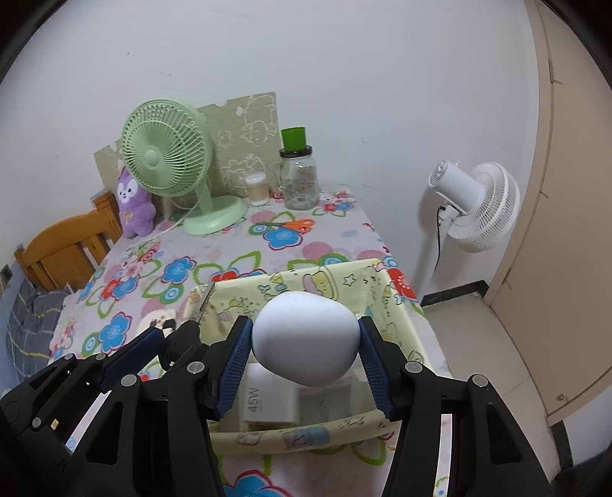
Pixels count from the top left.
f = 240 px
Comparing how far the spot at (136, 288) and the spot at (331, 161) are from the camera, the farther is the spot at (331, 161).
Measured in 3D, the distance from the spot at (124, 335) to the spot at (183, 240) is 10.5in.
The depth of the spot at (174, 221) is 23.2in.
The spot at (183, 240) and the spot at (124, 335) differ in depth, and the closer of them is the spot at (124, 335).
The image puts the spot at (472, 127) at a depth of 21.6in.
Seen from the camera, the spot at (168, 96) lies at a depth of 16.8in.
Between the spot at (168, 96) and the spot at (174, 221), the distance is 14.2in.
